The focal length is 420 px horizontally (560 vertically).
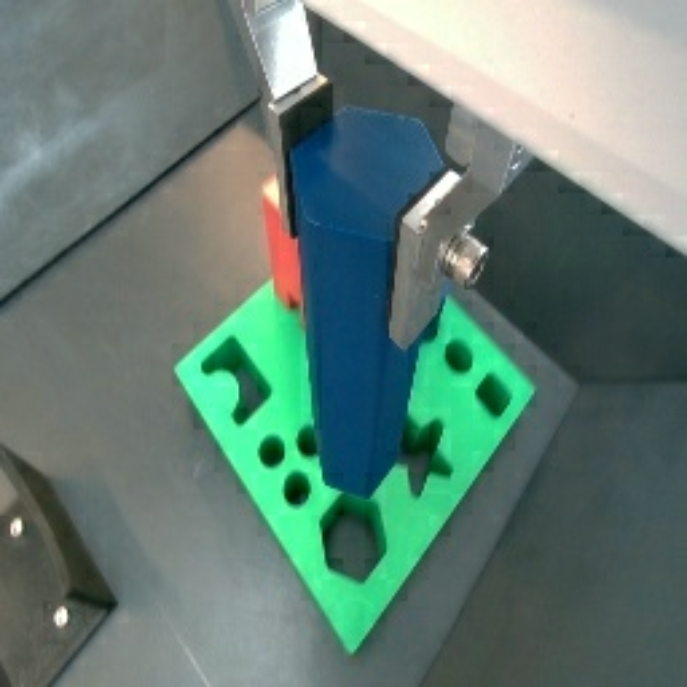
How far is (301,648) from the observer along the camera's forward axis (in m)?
0.34

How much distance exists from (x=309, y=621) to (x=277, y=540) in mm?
56

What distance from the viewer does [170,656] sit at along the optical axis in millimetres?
330

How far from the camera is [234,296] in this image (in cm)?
46.3

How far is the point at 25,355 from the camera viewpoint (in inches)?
16.94

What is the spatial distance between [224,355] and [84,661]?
21.4 cm

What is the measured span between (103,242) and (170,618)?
32.9 centimetres

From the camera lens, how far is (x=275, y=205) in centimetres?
32.1

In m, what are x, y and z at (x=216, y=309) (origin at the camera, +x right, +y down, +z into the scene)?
(-0.130, -0.027, 0.456)

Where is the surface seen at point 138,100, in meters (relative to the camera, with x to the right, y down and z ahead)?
(-0.243, -0.224, 0.511)

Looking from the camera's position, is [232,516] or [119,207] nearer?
[232,516]

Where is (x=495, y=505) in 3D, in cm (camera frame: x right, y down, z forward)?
(14.5, 11.1, 38.0)

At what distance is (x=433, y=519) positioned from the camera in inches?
12.85

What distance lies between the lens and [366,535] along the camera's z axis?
1.199 feet

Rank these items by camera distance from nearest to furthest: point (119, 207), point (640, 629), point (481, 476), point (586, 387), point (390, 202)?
point (390, 202) → point (640, 629) → point (481, 476) → point (586, 387) → point (119, 207)

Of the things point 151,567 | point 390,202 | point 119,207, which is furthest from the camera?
point 119,207

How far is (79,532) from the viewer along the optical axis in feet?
1.20

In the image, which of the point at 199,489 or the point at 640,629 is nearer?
the point at 640,629

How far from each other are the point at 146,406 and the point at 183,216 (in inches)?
7.41

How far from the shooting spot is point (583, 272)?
0.38 meters

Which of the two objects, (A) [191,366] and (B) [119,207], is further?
(B) [119,207]

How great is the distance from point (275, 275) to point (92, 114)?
29.7cm

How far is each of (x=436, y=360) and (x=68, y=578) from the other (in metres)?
0.31
